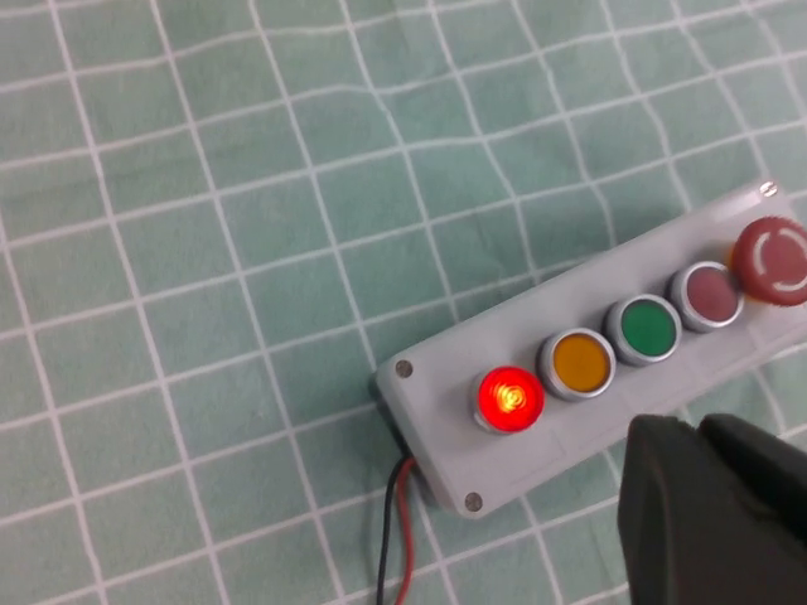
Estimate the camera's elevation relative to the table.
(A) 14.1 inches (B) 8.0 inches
(A) 14.1 inches
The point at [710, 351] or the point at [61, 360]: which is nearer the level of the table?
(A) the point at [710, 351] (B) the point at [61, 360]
(B) the point at [61, 360]
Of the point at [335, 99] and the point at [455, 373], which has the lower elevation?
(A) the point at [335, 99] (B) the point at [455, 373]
(A) the point at [335, 99]
